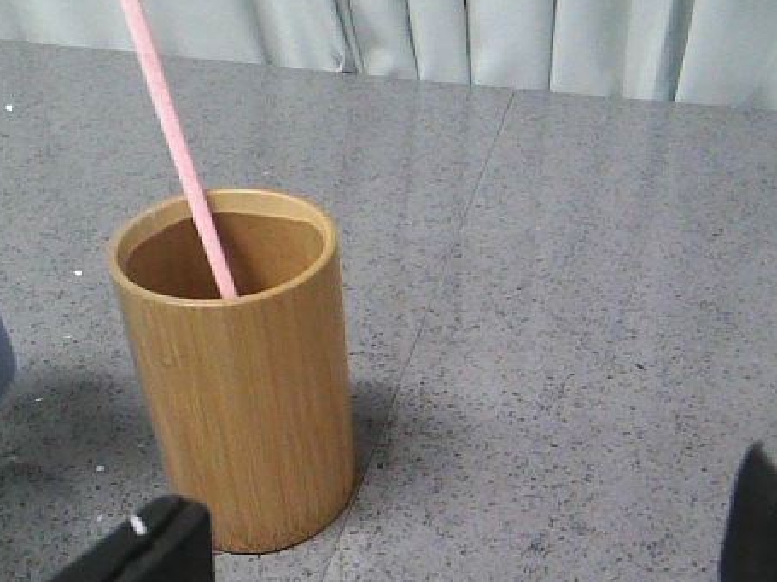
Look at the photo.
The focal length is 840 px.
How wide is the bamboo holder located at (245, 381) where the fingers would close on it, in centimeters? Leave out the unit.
7.6
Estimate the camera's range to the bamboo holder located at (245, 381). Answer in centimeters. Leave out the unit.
30.0
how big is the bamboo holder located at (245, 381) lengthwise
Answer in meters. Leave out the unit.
0.150
